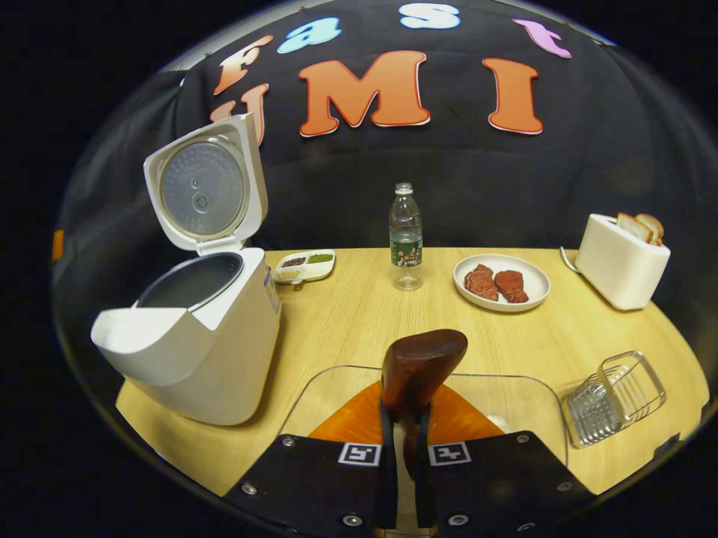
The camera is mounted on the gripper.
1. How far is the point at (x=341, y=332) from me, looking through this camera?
around 39 cm
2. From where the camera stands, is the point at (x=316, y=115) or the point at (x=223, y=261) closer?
the point at (x=223, y=261)
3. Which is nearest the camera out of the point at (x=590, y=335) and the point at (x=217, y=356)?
the point at (x=217, y=356)
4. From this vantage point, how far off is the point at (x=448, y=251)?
around 61 cm
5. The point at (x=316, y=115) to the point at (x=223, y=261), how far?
around 50 cm
